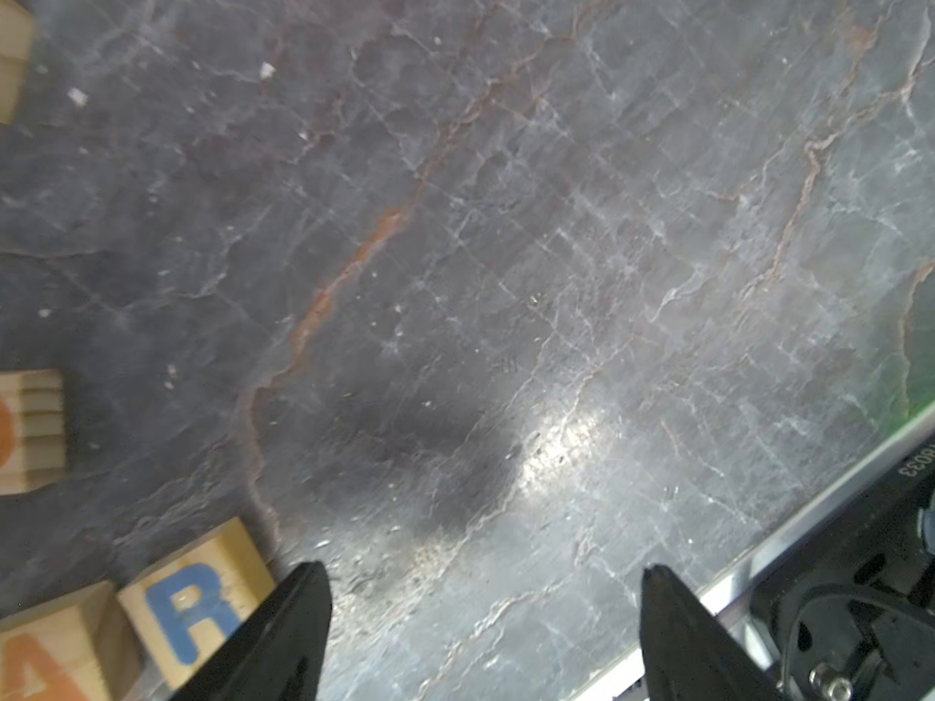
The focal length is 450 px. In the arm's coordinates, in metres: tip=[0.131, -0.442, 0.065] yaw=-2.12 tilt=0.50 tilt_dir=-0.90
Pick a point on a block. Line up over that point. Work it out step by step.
Block: pixel (42, 685)
Going straight down, the gripper lands at: (450, 500)
Gap right in the picture ~ -0.110 m
Gap up in the picture ~ -0.036 m
Picture right, in the arm's axes = (cos(yaw), sin(yaw)) = (cos(-2.12), sin(-2.12)) = (-0.522, -0.853)
Picture up, in the arm's axes = (-sin(yaw), cos(yaw)) = (0.853, -0.522)
Move = gap right * picture right + gap up * picture up = -0.110 * (-0.522, -0.853) + (-0.036) * (0.853, -0.522) = (0.027, 0.113) m
Goal = tip + move = (0.131, -0.442) + (0.027, 0.113) = (0.158, -0.329) m
Length of the move = sqrt(0.027**2 + 0.113**2) = 0.116 m
Lined up already (within 0.02 m)? 0.116 >= 0.02, so no
